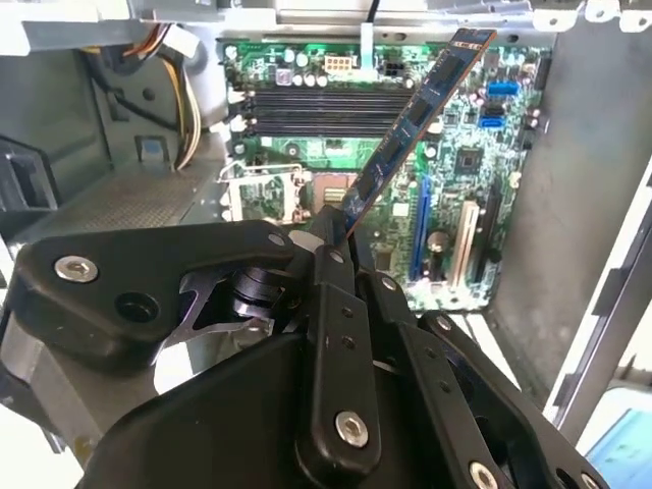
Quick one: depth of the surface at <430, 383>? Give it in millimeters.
The depth is 79 mm.
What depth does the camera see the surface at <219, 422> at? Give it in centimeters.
About 6.1 cm.
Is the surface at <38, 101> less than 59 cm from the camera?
Yes
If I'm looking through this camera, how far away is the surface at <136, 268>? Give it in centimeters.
Maybe 7.6 cm.
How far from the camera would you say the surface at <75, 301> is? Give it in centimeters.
6.3 cm.
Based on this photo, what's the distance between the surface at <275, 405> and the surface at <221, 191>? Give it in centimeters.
They're about 27.8 cm apart.
